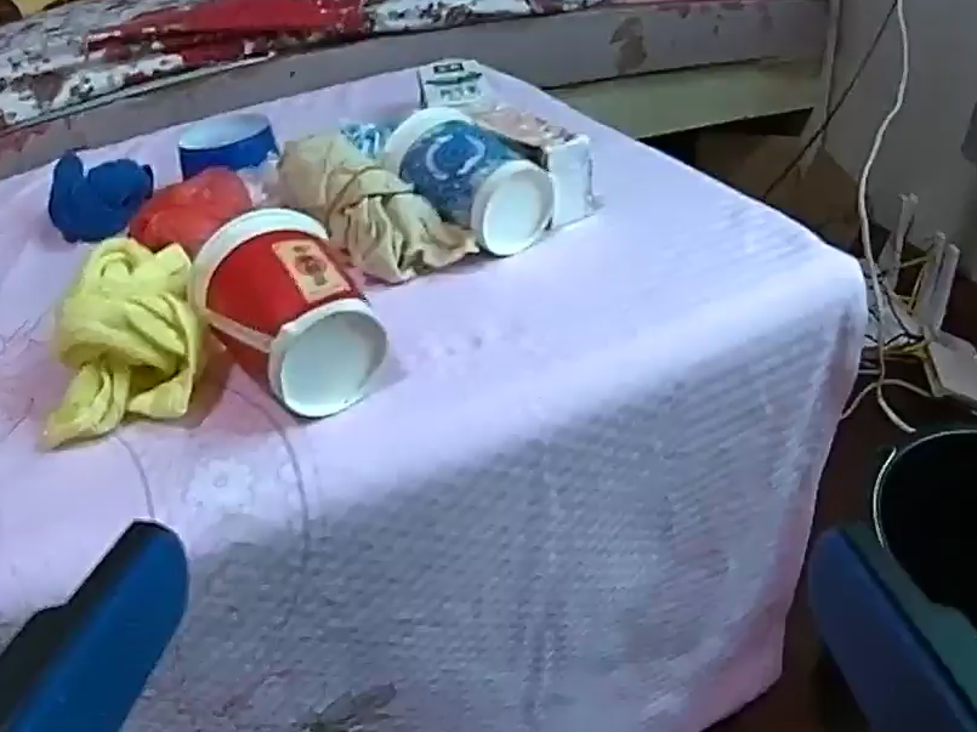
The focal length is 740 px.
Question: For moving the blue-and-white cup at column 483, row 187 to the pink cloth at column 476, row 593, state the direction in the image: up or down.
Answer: Down

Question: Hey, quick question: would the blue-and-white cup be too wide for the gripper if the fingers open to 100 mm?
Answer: No

